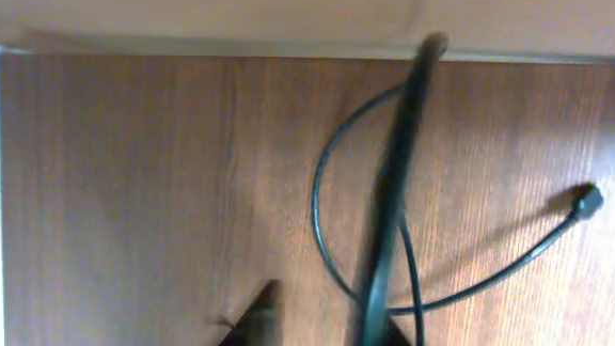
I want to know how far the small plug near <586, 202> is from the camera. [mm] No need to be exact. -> 228
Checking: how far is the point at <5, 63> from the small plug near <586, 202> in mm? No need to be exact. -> 692
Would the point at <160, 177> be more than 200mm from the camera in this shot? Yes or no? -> Yes.
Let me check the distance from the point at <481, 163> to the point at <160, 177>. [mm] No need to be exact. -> 325
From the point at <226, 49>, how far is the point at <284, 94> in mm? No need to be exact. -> 71
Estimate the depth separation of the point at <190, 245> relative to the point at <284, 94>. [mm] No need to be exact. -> 61
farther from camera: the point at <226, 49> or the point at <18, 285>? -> point at <18, 285>
